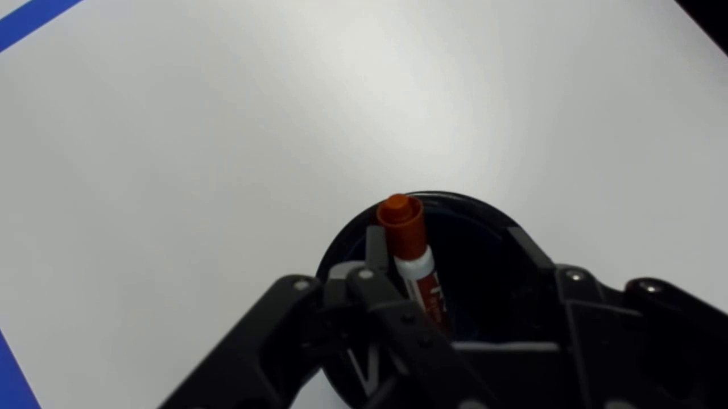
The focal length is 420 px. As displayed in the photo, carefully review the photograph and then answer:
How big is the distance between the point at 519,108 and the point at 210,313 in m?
0.243

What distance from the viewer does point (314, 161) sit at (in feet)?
0.921

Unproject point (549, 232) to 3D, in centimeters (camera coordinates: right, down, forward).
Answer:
(11.6, 1.7, 26.5)

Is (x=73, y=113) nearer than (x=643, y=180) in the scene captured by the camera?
No

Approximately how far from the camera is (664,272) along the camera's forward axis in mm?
257

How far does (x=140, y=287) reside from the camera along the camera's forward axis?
27.4 cm

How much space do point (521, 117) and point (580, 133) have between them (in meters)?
0.039

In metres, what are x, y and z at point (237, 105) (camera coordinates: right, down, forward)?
(-0.089, -0.070, 0.290)

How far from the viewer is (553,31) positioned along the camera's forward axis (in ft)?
0.936

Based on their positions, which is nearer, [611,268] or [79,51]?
[611,268]

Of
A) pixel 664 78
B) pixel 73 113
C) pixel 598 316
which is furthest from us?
pixel 73 113

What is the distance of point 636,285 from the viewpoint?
0.387 ft

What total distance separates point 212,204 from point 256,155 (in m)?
0.044

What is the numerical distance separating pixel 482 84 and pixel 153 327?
0.270 metres

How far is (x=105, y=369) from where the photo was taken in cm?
26.7

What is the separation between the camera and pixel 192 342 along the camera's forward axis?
10.48 inches

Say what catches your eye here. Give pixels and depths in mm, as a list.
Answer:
- marker (404,236): 160 mm

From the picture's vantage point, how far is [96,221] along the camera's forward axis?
0.282 meters
